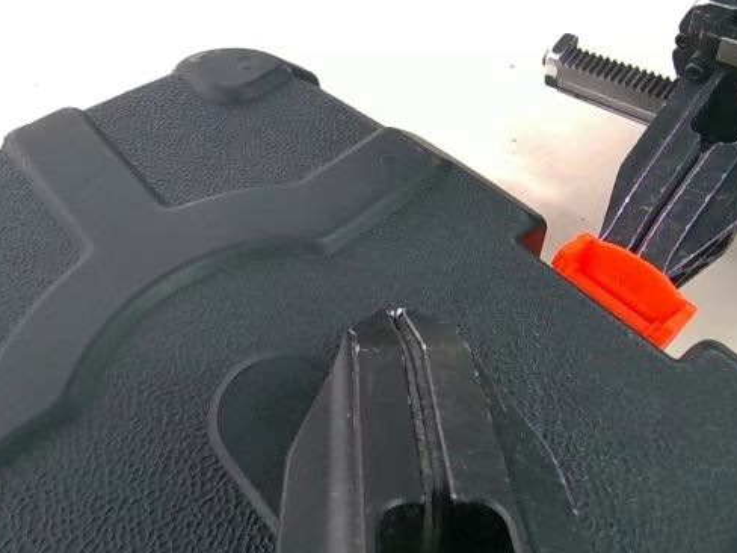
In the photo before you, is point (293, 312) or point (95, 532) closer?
point (95, 532)

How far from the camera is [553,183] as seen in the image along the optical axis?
20.9cm

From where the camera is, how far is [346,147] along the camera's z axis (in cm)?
14.4

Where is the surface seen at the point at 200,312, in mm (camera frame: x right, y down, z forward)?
(-32, 7, 112)

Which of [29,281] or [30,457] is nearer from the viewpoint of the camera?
[30,457]

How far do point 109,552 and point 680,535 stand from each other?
0.282ft

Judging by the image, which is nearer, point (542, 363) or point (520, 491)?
point (520, 491)

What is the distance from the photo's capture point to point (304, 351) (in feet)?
0.351

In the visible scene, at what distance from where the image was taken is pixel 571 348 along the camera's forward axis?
4.35 inches

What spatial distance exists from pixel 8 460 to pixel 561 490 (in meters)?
0.084

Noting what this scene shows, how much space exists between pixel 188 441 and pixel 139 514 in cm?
1.3

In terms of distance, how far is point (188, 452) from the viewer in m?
0.093

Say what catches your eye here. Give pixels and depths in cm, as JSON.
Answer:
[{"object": "orange latch", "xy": [625, 286], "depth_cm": 12.2}]

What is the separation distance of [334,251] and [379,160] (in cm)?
2.8

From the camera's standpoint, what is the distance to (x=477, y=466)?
6.1cm

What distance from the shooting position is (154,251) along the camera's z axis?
12.0 cm

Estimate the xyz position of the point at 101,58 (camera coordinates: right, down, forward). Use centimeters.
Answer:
(-11.6, -9.5, 25.8)

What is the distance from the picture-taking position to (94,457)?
93 millimetres
